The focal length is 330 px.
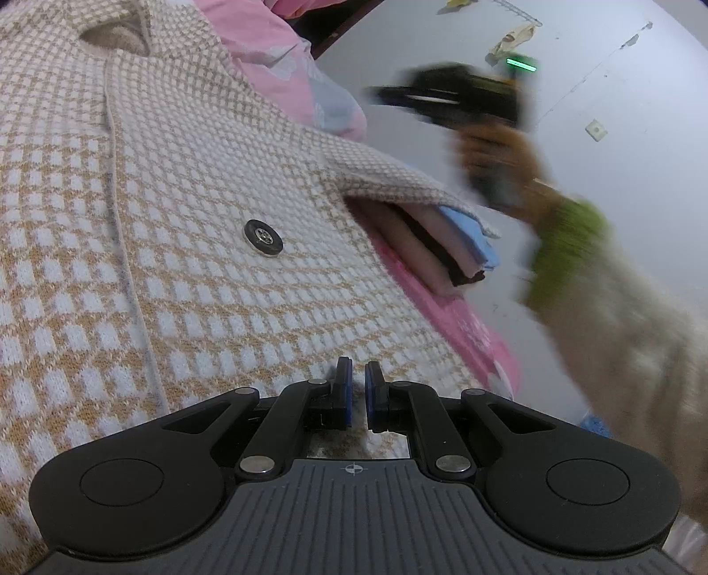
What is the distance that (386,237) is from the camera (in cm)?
49.2

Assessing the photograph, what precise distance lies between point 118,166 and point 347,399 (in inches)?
5.54

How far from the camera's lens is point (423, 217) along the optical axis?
0.452m

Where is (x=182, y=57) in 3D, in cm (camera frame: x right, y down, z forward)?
(-18.2, -23.8, 24.0)

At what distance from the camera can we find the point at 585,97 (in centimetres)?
100.5

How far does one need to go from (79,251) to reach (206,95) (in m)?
0.268

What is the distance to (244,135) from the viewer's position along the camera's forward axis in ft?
0.923

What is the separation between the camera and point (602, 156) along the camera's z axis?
3.316 feet

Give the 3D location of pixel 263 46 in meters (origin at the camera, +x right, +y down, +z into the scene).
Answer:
(-0.143, -0.362, 0.380)

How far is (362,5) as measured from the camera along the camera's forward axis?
1.438 metres

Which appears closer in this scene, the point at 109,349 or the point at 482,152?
the point at 109,349

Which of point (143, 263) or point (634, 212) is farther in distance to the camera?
point (634, 212)

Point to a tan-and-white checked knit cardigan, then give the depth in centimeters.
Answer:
(186, 248), 12.5 centimeters

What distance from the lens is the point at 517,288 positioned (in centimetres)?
124.8

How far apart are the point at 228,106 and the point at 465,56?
57.19 inches

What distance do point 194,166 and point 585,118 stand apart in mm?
1509

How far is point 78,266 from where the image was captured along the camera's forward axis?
3.01 inches
